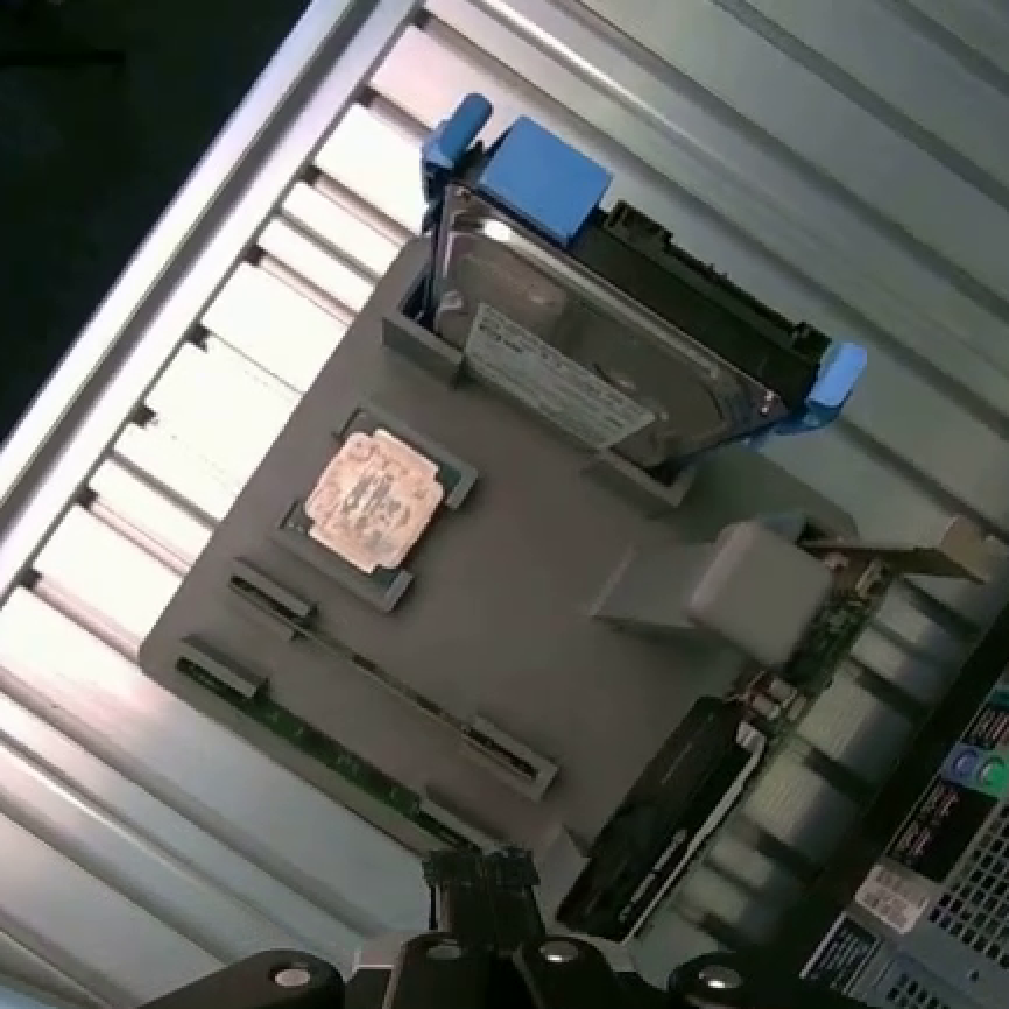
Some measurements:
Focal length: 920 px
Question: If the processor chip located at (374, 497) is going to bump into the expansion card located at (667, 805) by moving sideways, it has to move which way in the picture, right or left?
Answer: right

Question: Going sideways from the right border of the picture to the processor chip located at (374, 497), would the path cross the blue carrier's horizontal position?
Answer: yes

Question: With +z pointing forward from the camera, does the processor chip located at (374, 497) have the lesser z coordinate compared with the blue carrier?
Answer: no

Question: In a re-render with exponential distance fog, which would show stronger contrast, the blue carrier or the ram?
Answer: the blue carrier

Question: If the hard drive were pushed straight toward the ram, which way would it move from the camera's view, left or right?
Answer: left

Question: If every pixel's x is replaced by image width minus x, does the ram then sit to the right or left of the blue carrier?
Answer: right

